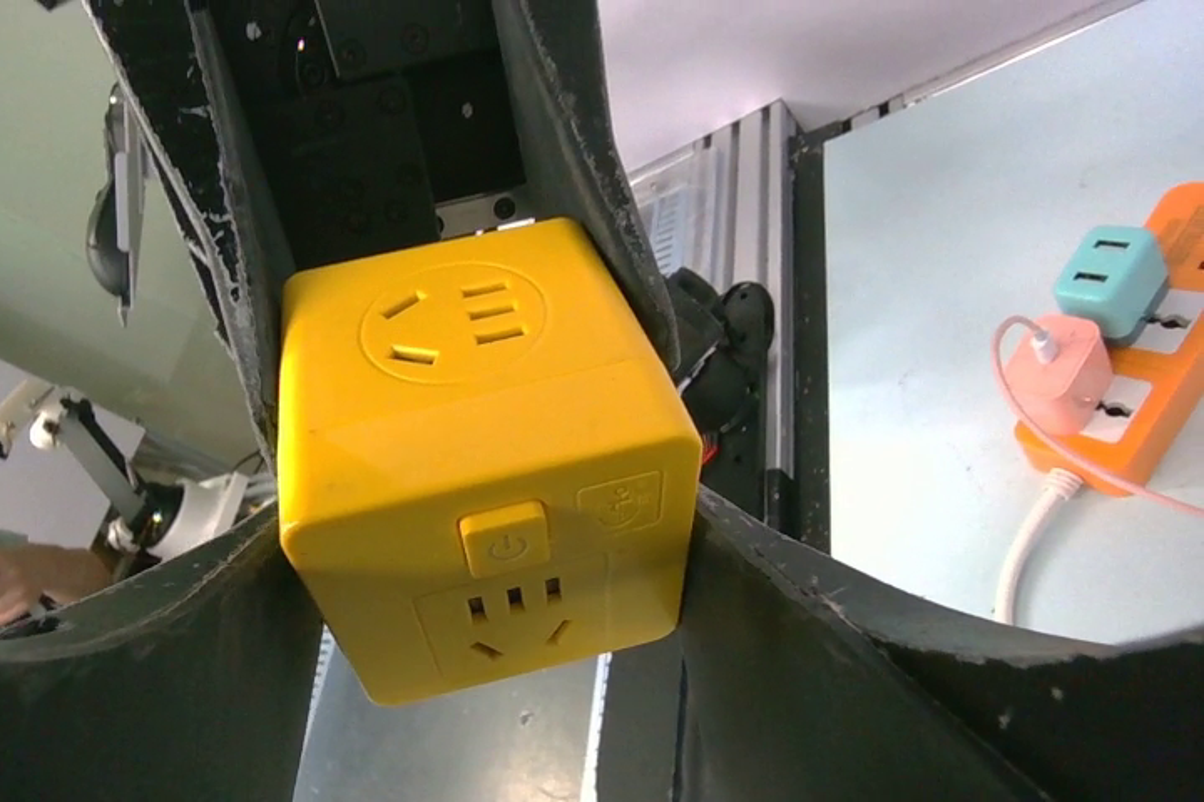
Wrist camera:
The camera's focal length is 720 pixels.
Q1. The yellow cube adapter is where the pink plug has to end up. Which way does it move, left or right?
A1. left

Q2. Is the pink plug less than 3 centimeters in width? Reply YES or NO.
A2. NO

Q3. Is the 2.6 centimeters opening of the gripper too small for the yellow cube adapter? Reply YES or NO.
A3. YES

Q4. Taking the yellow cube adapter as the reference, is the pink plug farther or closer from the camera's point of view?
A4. farther

